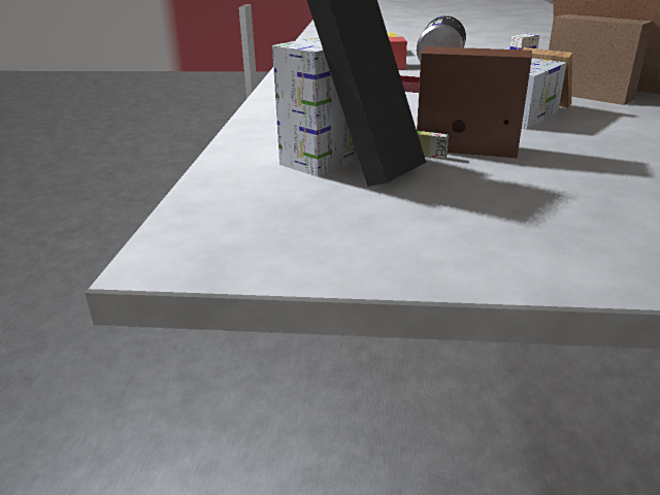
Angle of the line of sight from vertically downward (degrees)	61
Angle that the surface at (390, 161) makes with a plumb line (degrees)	24
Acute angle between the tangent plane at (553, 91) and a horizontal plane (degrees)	90
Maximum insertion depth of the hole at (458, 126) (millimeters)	9
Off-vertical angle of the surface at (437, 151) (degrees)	0
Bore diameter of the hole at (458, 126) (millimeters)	14
